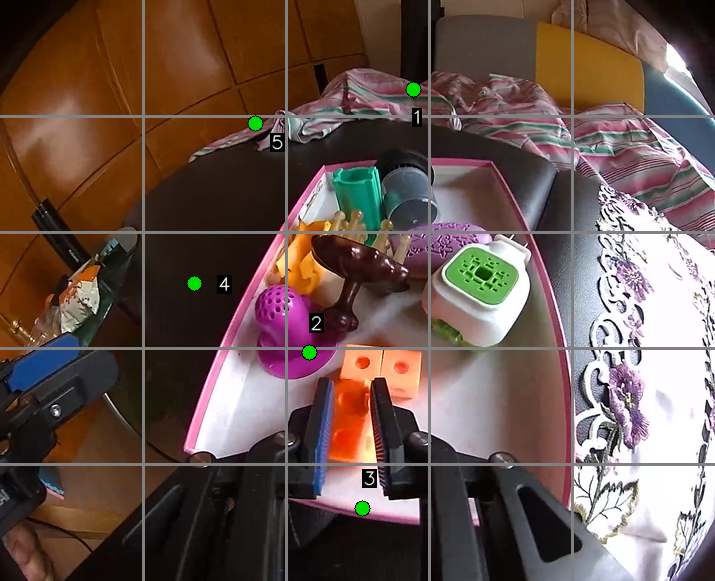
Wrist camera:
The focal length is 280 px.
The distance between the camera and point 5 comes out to 32.2 inches.
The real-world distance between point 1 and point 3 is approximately 28.4 inches.
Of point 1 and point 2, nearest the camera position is point 2.
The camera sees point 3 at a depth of 4.4 inches.
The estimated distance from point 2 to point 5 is 41.0 inches.
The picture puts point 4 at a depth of 10.0 inches.
